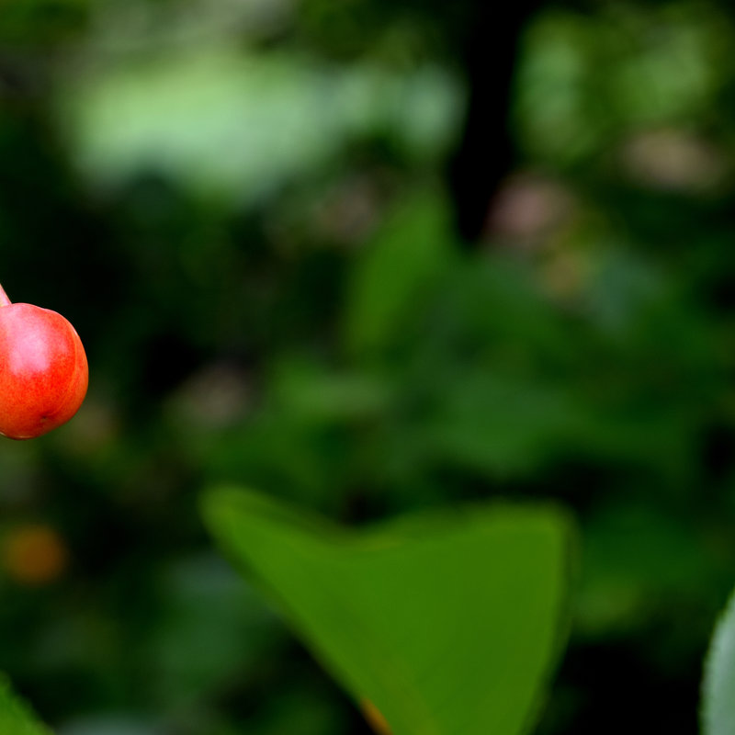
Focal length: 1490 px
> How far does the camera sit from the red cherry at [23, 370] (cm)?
18.5cm, roughly.
